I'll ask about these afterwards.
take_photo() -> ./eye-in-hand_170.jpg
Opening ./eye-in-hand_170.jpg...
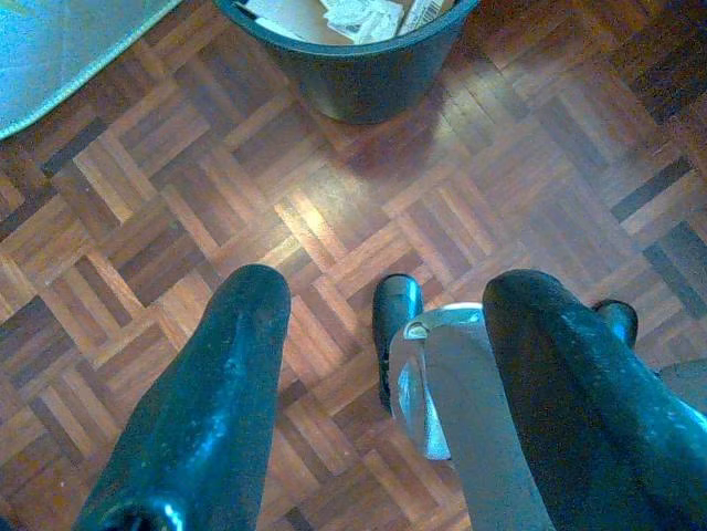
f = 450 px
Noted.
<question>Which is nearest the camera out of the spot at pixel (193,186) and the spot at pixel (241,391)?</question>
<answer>the spot at pixel (241,391)</answer>
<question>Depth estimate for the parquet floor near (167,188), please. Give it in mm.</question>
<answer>659 millimetres</answer>
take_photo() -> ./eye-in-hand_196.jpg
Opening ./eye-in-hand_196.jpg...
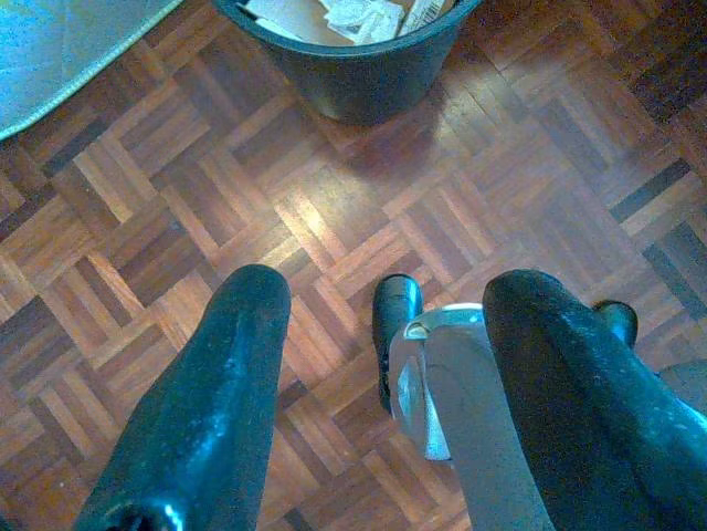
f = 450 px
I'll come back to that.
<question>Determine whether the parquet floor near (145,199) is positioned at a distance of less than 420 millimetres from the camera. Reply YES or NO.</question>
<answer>NO</answer>
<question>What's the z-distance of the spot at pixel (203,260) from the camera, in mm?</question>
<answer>658 millimetres</answer>
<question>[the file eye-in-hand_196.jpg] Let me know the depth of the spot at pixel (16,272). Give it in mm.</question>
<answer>676 millimetres</answer>
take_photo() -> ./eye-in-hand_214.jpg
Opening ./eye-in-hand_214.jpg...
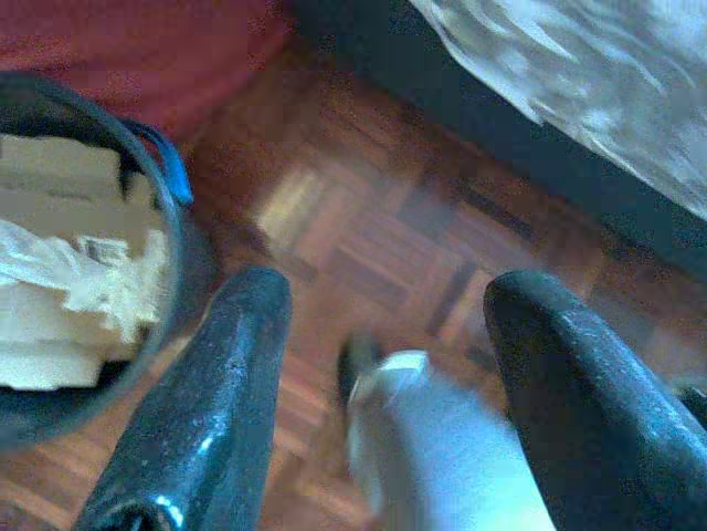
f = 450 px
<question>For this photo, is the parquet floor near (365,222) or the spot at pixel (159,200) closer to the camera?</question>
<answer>the spot at pixel (159,200)</answer>
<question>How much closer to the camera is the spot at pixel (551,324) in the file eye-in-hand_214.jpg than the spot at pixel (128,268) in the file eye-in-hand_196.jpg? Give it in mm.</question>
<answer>589 millimetres</answer>
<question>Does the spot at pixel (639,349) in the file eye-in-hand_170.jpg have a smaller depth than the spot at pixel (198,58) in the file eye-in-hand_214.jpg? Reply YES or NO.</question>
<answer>NO</answer>
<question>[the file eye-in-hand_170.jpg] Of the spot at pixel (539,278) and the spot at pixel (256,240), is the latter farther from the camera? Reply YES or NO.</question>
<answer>YES</answer>
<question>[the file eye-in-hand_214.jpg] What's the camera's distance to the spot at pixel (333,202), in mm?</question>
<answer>643 millimetres</answer>
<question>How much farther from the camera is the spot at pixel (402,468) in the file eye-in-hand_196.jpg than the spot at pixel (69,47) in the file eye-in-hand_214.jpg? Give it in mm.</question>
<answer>252 millimetres</answer>
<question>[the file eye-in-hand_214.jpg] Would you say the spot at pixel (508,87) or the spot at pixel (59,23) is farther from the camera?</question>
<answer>the spot at pixel (508,87)</answer>
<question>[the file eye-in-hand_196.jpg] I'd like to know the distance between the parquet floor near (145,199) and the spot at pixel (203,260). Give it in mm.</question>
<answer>127 millimetres</answer>
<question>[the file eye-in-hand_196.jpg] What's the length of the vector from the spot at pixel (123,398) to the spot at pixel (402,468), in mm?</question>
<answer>427 millimetres</answer>
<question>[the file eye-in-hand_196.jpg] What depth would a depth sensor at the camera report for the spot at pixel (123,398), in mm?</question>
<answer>666 millimetres</answer>
